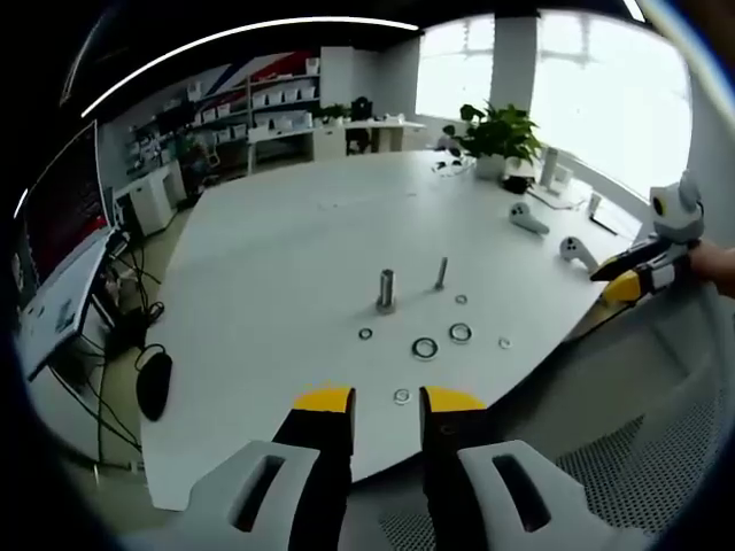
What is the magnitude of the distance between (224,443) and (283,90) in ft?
17.983

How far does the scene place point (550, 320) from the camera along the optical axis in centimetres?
34.4

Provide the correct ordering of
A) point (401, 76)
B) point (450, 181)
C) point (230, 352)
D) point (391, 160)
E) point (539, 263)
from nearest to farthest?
point (230, 352) < point (539, 263) < point (450, 181) < point (391, 160) < point (401, 76)

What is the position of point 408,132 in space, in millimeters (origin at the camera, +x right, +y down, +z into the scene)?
(358, -2067, 2951)

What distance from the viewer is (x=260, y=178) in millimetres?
897

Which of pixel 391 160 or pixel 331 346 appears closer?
pixel 331 346

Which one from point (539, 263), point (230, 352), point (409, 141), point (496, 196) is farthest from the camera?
point (409, 141)

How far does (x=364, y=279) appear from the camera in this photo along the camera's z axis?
41.5 cm

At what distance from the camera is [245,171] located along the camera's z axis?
11.683 feet

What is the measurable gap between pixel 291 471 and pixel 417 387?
0.247 m

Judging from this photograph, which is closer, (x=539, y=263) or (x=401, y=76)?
(x=539, y=263)

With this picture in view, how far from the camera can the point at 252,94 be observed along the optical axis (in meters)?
3.241

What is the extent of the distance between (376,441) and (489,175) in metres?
1.038

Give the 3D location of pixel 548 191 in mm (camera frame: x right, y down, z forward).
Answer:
(776, -418, 893)

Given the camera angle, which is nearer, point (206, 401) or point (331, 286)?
point (206, 401)

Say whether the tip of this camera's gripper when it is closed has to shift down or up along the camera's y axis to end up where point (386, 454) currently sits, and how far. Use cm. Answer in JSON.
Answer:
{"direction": "down", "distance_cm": 13.3}

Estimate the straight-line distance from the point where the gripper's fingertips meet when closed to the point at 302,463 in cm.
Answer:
7.6

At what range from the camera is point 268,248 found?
0.486 meters

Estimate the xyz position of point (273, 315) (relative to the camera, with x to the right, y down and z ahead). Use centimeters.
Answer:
(-16.9, 5.4, 35.0)

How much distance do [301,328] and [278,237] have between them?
0.926ft

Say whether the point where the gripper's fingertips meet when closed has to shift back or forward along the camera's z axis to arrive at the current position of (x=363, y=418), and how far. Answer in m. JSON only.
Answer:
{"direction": "forward", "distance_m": 0.118}

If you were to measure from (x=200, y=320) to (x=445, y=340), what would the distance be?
40.0 centimetres

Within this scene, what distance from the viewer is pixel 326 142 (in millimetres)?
2537

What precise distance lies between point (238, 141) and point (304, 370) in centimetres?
519.9

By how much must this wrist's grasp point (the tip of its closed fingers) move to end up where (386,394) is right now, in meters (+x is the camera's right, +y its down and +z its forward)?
(0.007, 0.084, 0.141)

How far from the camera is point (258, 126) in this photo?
12.143ft

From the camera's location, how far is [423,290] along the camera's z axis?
1.302ft
